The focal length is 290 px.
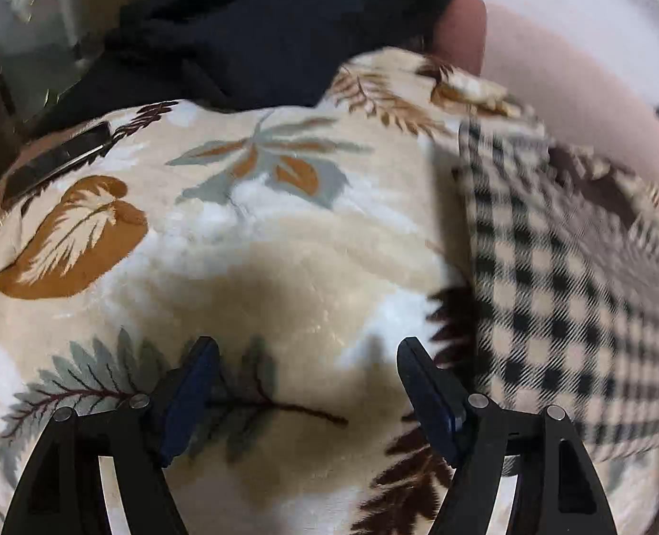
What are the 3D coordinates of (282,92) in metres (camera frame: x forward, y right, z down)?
(0.264, -0.047, -0.182)

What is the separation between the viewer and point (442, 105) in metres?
0.339

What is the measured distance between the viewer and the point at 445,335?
15.5cm

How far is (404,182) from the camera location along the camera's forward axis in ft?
0.729

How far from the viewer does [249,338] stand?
0.132 metres

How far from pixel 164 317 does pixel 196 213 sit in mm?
75

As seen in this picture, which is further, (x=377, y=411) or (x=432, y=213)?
(x=432, y=213)

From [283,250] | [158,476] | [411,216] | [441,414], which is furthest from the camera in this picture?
[411,216]

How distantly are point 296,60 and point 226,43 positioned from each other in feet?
0.259

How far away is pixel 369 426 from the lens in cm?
12.2

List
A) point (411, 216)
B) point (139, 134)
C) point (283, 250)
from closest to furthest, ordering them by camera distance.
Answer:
1. point (283, 250)
2. point (411, 216)
3. point (139, 134)

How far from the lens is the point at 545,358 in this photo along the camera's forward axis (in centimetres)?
12.5

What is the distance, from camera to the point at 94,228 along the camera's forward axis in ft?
0.535

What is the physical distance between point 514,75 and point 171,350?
2.000 ft

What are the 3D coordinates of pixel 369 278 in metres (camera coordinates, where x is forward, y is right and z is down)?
(0.158, 0.022, 0.006)

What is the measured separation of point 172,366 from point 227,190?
0.398 feet

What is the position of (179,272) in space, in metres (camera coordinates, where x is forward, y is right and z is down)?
(0.154, -0.087, 0.003)

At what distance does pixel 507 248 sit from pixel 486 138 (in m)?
0.127

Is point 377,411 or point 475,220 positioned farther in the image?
point 475,220

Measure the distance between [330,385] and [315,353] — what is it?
0.64 inches

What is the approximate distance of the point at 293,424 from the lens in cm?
11.7

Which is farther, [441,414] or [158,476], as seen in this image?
[441,414]

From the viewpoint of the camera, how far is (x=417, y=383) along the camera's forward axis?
0.092 meters
